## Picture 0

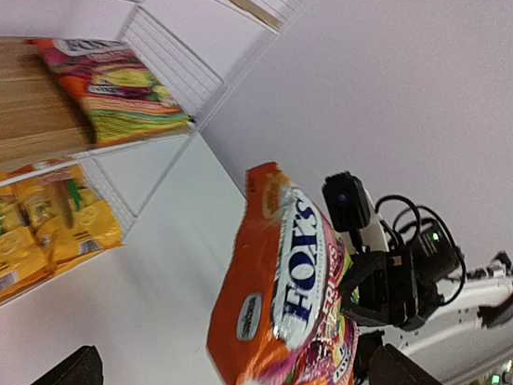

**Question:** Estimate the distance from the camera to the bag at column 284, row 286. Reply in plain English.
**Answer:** The bag at column 284, row 286 sits 15.1cm from the camera.

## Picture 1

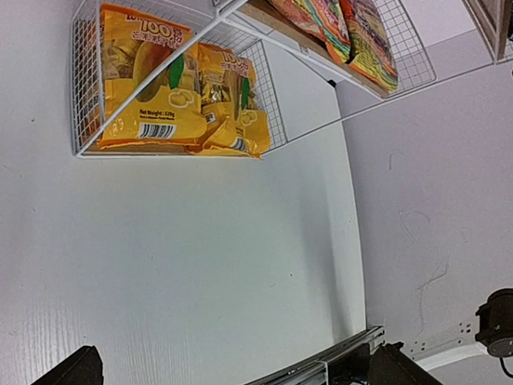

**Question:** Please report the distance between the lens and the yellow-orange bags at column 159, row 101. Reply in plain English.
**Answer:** In this image, the depth of the yellow-orange bags at column 159, row 101 is roughly 32.2cm.

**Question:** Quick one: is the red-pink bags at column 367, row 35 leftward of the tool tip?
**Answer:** no

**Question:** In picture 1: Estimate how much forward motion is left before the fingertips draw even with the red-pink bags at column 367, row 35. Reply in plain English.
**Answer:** Along the tool axis, the red-pink bags at column 367, row 35 sit beyond the tool tip by 23.6cm.

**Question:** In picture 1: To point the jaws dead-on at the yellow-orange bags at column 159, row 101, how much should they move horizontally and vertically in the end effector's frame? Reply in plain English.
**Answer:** In the wrist camera view, aligning the jaws with the yellow-orange bags at column 159, row 101 takes a move of 8.5cm left and 5.1cm up.

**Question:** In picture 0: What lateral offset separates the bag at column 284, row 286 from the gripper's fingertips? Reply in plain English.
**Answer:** Measured sideways from the fingers, the position of the bag at column 284, row 286 is 2.3cm right.

